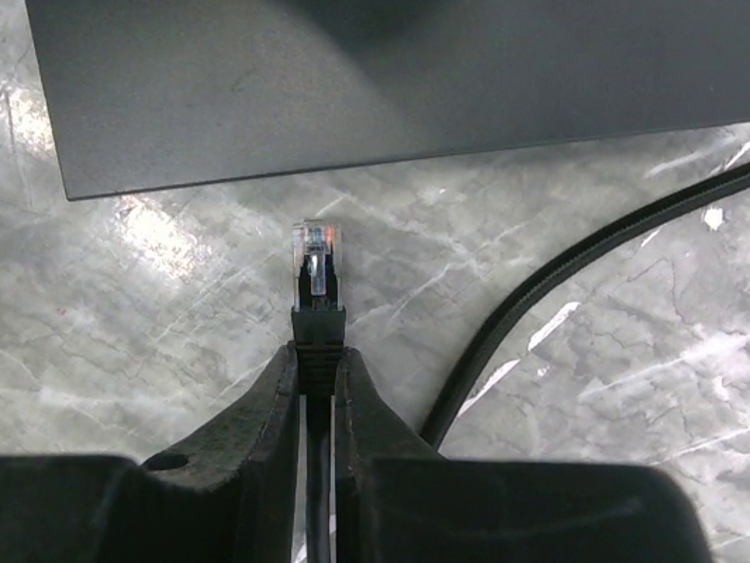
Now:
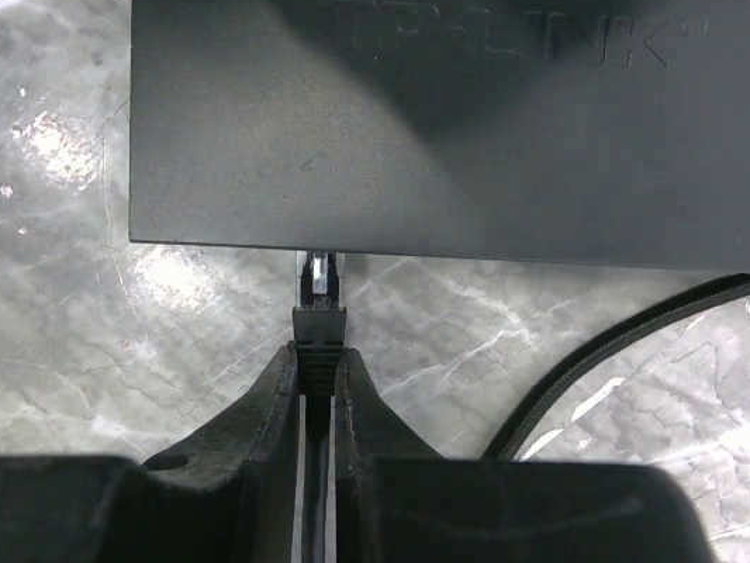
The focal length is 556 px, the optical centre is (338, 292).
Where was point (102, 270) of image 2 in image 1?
[26, 238]
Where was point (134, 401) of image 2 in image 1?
[79, 369]
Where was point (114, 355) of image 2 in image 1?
[52, 324]
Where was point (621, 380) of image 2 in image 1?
[576, 304]
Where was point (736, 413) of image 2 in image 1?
[696, 327]
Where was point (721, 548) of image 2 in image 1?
[686, 463]
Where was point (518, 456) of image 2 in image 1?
[476, 390]
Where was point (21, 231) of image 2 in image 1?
out of view
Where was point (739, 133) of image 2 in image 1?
[675, 26]
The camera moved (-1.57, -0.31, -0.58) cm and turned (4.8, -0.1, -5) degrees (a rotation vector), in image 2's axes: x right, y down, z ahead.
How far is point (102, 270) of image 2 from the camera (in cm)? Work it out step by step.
Match in image 1: (26, 238)
Lens distortion: small
Without the rotation = (26, 238) rotated by (-4.8, 0.1, 5) degrees = (33, 258)
Shift in x = 33 - 102 = -69 px
Pixels from centre = 33 - 338 = -305 px
Depth = (focal length * move right - pixels from centre * move ahead) / shift = (556 * (-1.57) - (-305) * (-0.58)) / (-69) = (-872.92 - 176.9) / (-69) = -1049.82 / (-69) = 15.2 cm
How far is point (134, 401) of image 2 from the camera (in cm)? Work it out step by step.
Match in image 1: (79, 369)
Lens distortion: small
Without the rotation = (79, 369) rotated by (-4.8, 0.1, 5) degrees = (69, 394)
Shift in x = 69 - 134 = -65 px
Pixels from centre = 69 - 338 = -269 px
Depth = (focal length * move right - pixels from centre * move ahead) / shift = (556 * (-1.57) - (-269) * (-0.58)) / (-65) = (-872.92 - 156.02) / (-65) = -1028.94 / (-65) = 15.8 cm
